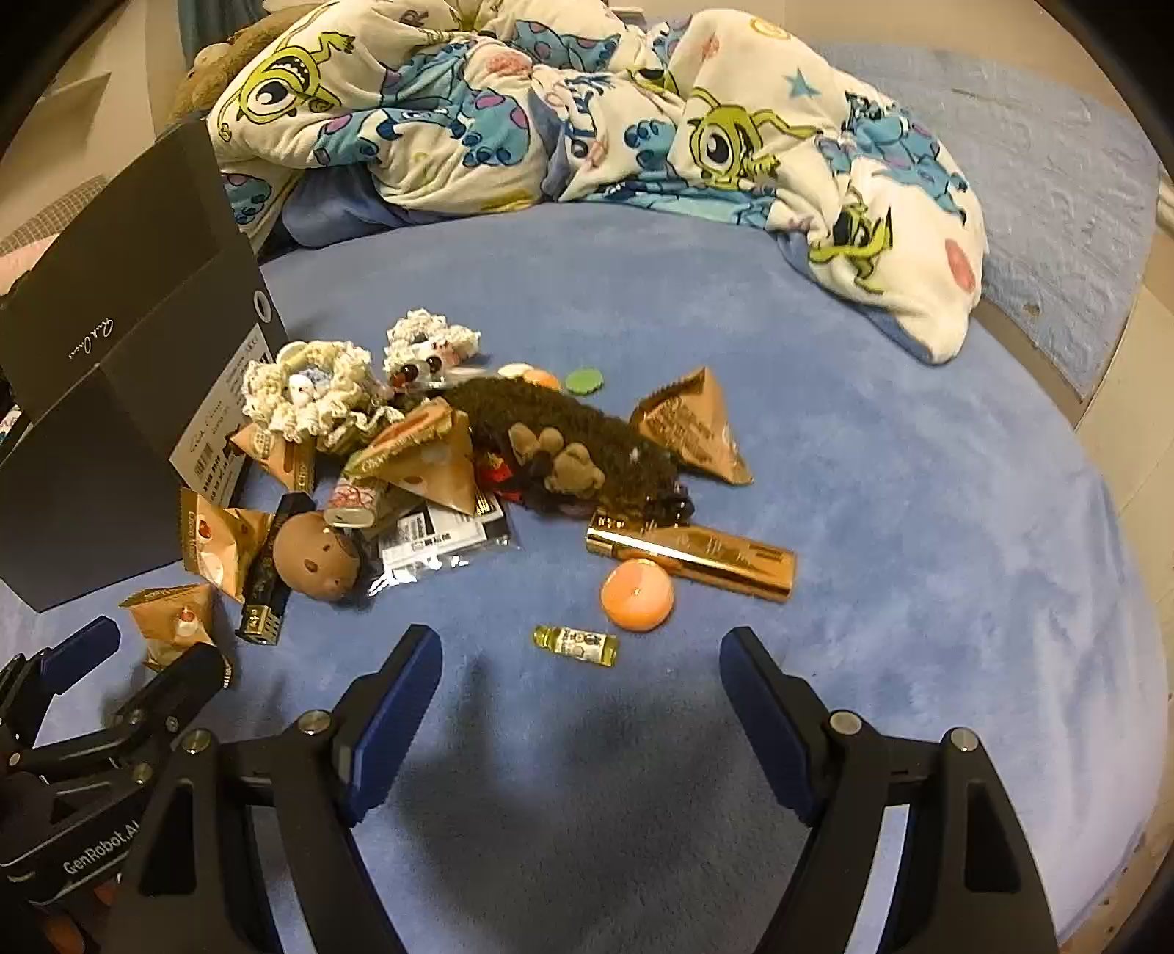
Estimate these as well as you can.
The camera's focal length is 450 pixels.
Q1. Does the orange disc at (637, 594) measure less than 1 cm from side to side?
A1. no

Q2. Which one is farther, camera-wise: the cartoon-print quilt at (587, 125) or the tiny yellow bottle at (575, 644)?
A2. the cartoon-print quilt

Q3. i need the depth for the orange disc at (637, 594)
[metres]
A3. 0.143 m

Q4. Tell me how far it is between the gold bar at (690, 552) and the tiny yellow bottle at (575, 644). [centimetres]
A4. 5.3 cm

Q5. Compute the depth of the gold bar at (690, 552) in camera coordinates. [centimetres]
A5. 15.9 cm

